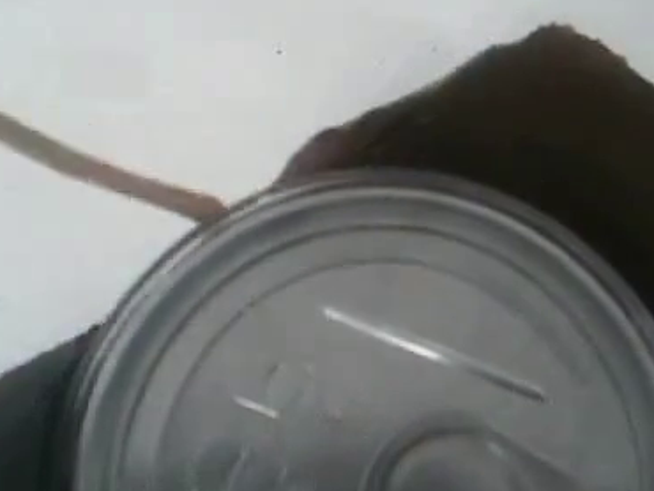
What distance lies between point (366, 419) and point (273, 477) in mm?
11

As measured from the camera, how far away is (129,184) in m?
0.461

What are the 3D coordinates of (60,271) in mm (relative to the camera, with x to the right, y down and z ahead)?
(-130, 12, 439)

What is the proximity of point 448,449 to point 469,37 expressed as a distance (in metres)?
0.443

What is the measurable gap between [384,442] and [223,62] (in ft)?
1.418

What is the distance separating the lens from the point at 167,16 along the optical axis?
1.678 ft

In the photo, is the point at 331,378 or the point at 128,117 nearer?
the point at 331,378

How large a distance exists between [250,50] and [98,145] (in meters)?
0.102

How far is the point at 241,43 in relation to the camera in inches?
19.73

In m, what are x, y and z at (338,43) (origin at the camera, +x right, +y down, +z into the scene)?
(0.007, -0.118, 0.500)

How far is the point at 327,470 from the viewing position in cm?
8.6

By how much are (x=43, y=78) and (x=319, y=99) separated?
15.6 cm

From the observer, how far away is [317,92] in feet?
1.590

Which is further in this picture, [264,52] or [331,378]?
[264,52]

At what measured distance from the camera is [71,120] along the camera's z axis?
48.0 cm

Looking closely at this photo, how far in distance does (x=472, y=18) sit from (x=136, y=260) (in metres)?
0.240

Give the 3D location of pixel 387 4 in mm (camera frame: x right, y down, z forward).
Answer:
(37, -145, 513)

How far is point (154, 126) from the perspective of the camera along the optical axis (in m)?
0.477

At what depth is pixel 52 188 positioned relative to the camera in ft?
1.511

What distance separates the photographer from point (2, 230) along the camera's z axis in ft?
1.477
